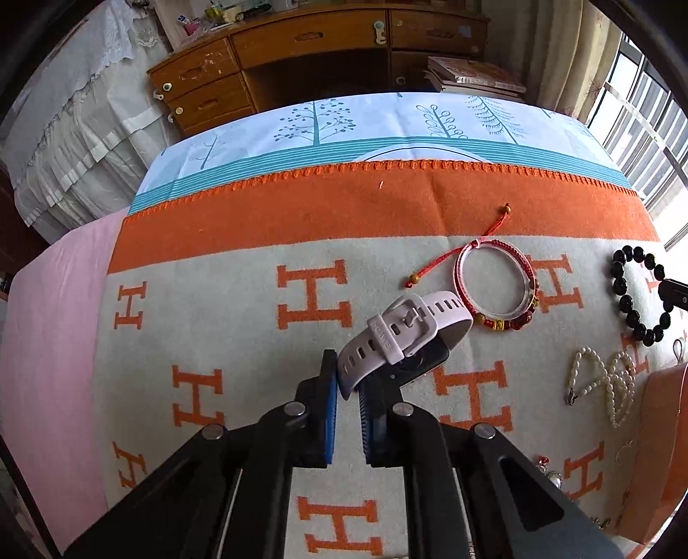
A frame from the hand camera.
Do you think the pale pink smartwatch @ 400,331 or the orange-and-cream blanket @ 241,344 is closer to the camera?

the pale pink smartwatch

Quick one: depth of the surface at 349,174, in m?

approximately 0.196 metres

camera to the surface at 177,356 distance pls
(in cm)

approximately 15.8 centimetres

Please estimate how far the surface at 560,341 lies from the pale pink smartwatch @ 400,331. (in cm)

approximately 12.8 centimetres

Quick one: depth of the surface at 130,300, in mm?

approximately 182 millimetres

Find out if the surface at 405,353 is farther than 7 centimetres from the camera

yes

